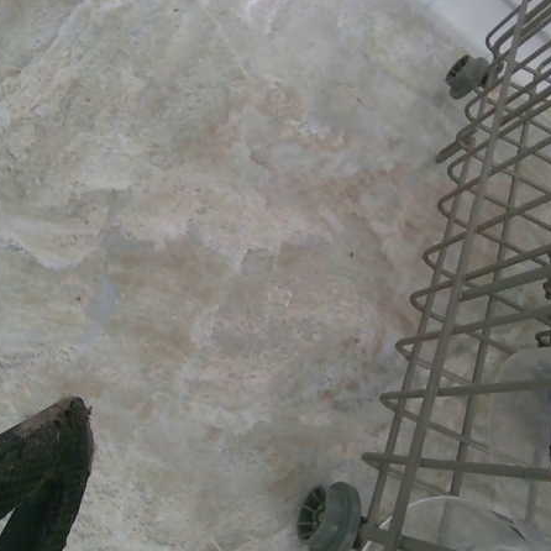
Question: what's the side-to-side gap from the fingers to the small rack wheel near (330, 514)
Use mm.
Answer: right by 5

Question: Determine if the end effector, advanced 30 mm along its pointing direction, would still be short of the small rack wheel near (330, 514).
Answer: yes

